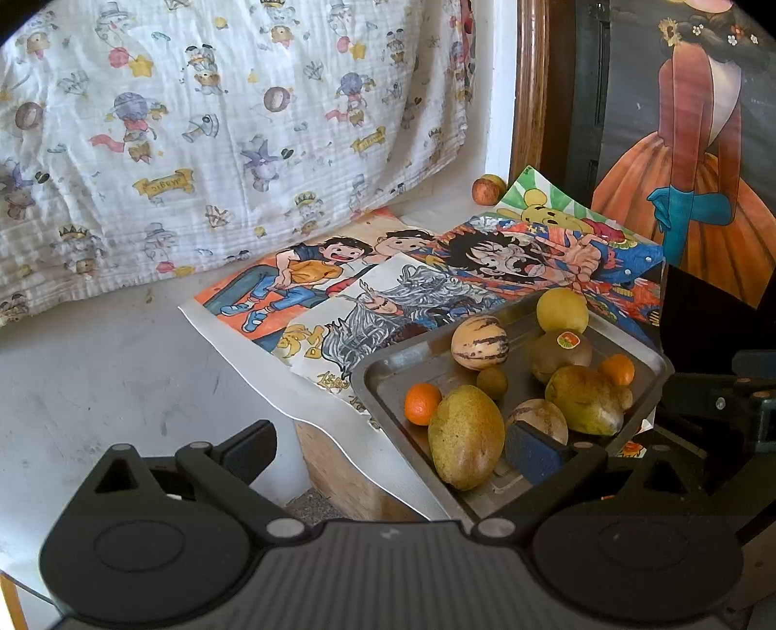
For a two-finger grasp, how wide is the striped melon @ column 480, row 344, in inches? Looks like 2.1 in.
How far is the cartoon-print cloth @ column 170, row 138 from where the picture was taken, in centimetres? Estimated at 30.3 cm.
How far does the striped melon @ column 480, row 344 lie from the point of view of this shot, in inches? Roughly 12.0 in.
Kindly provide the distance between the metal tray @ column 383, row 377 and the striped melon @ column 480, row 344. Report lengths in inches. roughly 3.6 in
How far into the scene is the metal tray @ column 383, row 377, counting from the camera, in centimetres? I'd estimate 32.3 cm.
